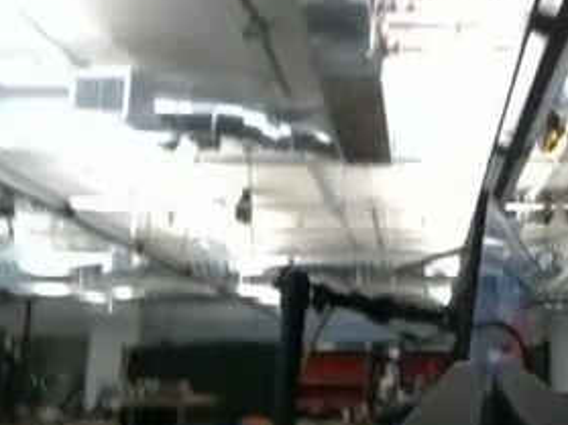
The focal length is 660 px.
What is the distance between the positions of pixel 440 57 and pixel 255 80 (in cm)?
97.2

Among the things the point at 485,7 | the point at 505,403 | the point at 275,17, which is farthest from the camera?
the point at 275,17

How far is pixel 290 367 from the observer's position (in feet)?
3.795

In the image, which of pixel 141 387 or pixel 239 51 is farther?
pixel 141 387

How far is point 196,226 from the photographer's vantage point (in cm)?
508.6

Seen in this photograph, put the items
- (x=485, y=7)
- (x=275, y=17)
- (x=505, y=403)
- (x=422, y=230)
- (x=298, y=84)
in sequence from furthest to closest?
(x=422, y=230)
(x=298, y=84)
(x=275, y=17)
(x=485, y=7)
(x=505, y=403)

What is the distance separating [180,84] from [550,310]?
2839mm

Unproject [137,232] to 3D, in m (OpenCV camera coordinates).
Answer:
(-1.027, 0.162, 5.147)

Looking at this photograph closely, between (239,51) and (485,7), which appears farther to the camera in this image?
(239,51)

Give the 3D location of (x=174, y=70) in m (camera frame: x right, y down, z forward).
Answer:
(-0.513, -0.697, 3.532)

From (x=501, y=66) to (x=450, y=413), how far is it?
3181 millimetres

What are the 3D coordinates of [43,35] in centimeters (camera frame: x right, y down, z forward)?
(-106.6, -80.2, 341.4)

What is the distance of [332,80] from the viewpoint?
311.0cm

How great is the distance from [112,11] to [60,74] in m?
0.659

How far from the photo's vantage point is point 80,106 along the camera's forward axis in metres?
3.769

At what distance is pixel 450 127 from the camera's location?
351.4cm

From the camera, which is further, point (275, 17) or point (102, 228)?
point (102, 228)

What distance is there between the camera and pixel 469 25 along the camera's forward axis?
2807 mm

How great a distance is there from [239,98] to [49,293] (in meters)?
2.316

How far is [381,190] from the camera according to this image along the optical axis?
4.289 meters

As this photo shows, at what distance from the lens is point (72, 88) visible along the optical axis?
374.3cm

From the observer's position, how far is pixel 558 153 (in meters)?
3.616

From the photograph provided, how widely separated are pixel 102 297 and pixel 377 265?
6.524ft
